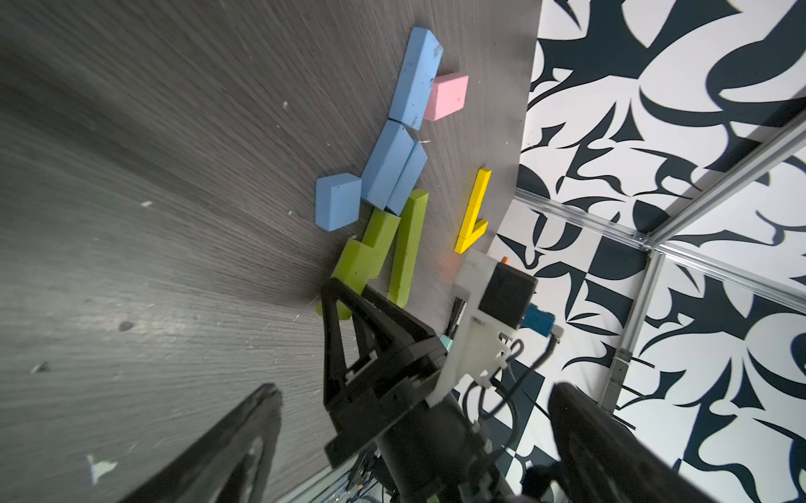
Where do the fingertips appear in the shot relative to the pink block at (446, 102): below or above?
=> In the shot, the fingertips are below the pink block at (446, 102).
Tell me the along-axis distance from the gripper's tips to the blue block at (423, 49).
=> About 17.5 cm.
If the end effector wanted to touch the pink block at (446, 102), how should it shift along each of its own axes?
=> Move 3.4 cm right, 7.9 cm up and 22.2 cm forward.
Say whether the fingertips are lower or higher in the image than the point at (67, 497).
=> The fingertips are higher in the image.
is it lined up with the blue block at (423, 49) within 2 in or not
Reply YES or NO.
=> NO.
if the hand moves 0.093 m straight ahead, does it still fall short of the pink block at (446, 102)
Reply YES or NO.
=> YES.
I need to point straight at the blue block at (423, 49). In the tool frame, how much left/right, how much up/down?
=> You'd move 1.0 cm right and 11.2 cm up.
